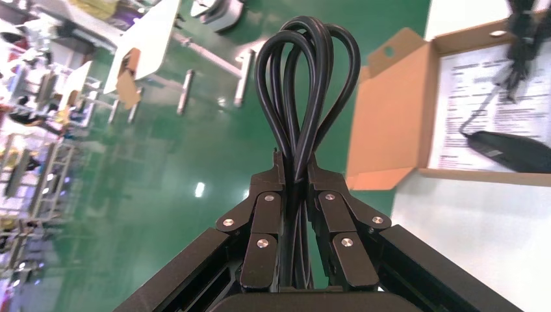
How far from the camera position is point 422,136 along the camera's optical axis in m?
0.497

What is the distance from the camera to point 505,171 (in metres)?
0.419

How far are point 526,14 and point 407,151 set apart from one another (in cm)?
25.6

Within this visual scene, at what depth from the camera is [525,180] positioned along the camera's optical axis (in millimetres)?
396

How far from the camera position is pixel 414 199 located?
492 millimetres

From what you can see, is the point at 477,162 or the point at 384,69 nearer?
the point at 477,162

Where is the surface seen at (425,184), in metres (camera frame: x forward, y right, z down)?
(0.485, 0.258, 0.044)

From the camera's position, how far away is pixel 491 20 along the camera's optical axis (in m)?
0.481

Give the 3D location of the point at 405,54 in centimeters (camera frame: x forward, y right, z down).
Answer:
(54.6, 25.1, -20.5)

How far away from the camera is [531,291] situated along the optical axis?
371 millimetres

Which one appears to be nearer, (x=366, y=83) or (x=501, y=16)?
(x=501, y=16)

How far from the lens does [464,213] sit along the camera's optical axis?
0.438 metres

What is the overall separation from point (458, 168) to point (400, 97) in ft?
0.567

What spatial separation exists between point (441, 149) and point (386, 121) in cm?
12.1

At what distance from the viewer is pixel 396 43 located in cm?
54.7

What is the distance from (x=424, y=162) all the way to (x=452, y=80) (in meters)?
0.155

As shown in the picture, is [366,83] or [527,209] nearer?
[527,209]
